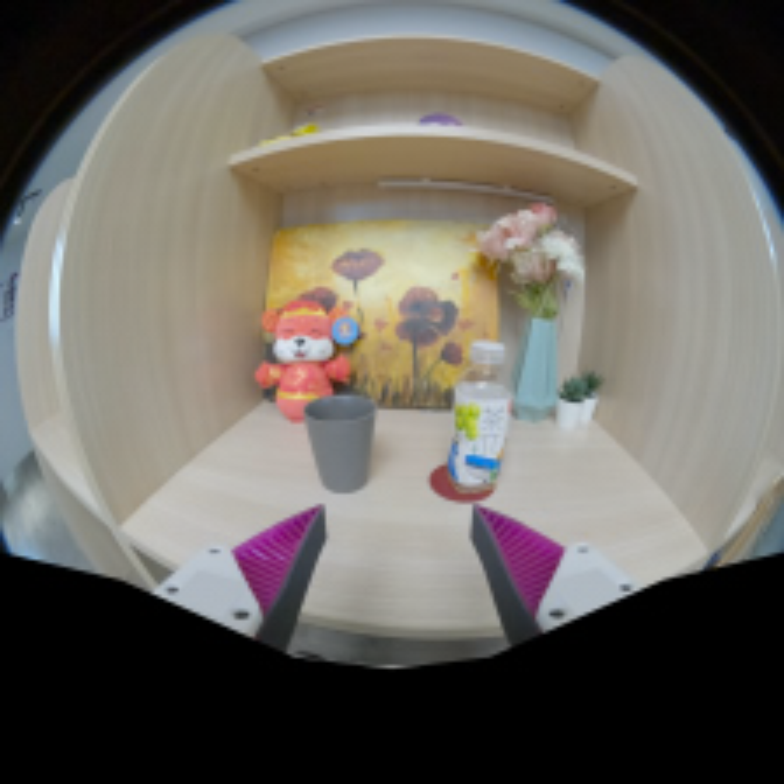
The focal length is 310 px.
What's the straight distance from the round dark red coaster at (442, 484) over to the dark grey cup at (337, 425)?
16.1 centimetres
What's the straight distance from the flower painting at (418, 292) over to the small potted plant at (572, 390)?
36.1 centimetres
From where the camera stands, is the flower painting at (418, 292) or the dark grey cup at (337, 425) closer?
the dark grey cup
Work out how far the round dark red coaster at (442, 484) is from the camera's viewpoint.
37.8 centimetres
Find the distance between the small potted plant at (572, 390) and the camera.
51.9 centimetres
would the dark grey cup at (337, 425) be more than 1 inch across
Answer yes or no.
yes
